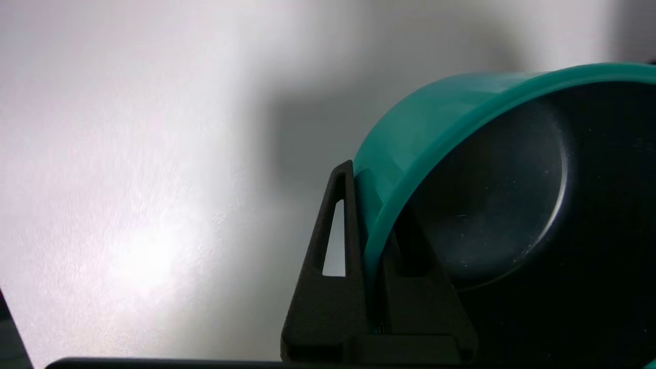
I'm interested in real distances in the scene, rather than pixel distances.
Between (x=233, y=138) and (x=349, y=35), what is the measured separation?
0.305 feet

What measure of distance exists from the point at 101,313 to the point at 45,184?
7.5 centimetres

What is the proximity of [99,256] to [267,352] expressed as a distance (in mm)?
114

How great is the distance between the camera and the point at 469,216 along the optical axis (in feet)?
0.418

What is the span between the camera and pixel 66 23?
16.4cm

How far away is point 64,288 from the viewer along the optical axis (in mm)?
177

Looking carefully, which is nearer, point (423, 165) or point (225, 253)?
point (423, 165)

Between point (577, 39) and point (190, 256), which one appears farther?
point (577, 39)

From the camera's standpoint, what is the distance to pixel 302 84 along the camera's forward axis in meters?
0.197

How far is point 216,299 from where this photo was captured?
199 millimetres

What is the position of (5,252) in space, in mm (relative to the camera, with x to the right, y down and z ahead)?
(-165, 32, 168)

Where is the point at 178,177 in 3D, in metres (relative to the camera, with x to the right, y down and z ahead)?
(-0.085, -0.007, 0.185)

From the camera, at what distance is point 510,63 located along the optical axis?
0.773 feet

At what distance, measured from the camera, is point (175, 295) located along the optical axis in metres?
0.193

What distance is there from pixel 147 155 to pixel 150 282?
0.236ft

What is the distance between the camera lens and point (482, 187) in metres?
0.124

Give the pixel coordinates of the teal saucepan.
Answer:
(435,134)

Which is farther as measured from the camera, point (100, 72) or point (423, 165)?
point (100, 72)
